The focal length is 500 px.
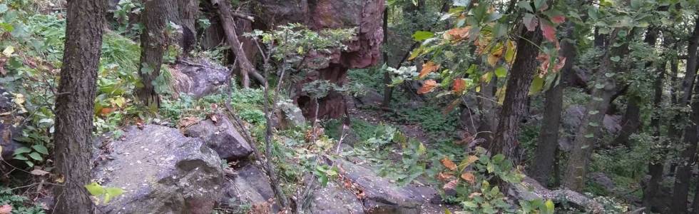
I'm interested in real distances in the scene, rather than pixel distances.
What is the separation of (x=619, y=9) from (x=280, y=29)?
769cm

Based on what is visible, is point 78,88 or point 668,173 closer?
point 78,88

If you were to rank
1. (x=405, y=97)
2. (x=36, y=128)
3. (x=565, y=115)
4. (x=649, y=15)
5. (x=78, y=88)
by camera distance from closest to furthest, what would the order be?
(x=649, y=15)
(x=78, y=88)
(x=36, y=128)
(x=565, y=115)
(x=405, y=97)

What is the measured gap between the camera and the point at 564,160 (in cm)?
1420

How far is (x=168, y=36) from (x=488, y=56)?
12.0 ft

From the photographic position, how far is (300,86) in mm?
10336

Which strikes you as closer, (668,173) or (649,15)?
(649,15)

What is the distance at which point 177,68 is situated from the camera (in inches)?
254

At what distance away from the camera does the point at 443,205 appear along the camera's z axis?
6.89 meters

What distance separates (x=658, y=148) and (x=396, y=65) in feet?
27.0

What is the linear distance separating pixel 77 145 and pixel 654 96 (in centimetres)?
1224

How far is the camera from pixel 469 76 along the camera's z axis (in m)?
2.23

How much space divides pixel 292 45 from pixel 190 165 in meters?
3.37

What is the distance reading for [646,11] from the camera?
5.34ft

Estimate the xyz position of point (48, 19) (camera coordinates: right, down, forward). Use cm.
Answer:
(-338, -98, 559)

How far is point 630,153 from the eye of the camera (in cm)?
1081

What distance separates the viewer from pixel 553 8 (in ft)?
5.04

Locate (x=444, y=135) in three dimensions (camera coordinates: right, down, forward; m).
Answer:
(2.66, 0.79, 14.01)

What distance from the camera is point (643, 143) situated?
32.4 ft

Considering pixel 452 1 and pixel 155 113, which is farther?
pixel 155 113

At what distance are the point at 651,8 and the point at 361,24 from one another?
9033mm

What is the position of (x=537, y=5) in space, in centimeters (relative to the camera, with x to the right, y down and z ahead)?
(54, -29, 143)

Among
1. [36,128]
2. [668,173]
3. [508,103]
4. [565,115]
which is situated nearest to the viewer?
[508,103]
